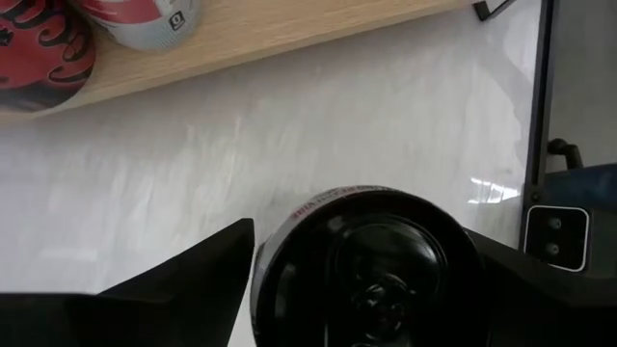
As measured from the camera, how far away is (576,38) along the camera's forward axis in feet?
1.03

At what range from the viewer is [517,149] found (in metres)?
0.26

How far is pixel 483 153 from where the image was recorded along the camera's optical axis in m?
0.25

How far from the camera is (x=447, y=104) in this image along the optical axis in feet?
0.82

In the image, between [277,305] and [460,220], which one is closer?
[277,305]

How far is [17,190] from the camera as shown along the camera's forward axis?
196 millimetres

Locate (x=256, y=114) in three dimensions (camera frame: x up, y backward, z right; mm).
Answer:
(45, -224, -39)

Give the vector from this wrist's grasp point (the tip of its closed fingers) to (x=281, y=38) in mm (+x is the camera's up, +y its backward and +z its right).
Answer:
(101, -74, -28)

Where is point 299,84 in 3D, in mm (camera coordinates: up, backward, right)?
(68, -230, -9)

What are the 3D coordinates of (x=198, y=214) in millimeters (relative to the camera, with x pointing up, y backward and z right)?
(-26, -213, -77)

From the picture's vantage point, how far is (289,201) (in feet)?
0.73

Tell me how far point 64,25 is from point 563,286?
0.630ft

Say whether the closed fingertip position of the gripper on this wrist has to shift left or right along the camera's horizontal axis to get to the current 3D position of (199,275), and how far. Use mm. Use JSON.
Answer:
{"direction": "left", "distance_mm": 34}

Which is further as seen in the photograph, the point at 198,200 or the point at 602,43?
the point at 602,43

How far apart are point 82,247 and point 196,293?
0.18 metres

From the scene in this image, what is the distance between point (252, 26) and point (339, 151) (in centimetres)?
10.2

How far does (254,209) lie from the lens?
0.22m

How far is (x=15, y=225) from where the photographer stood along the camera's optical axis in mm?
195

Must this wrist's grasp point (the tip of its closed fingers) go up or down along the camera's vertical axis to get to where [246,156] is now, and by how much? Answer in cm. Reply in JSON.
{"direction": "up", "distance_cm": 3.3}

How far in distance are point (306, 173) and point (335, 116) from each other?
0.158 feet

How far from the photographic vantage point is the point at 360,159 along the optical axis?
23.4 centimetres

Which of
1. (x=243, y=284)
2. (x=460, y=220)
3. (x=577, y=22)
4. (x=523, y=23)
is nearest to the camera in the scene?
(x=243, y=284)

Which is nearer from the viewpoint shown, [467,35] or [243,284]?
[243,284]

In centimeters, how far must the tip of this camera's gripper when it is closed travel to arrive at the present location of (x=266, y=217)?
11.9

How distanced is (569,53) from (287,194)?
1.066ft

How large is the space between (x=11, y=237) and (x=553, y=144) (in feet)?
1.33

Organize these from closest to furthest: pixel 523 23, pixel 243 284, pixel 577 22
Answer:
pixel 243 284, pixel 523 23, pixel 577 22
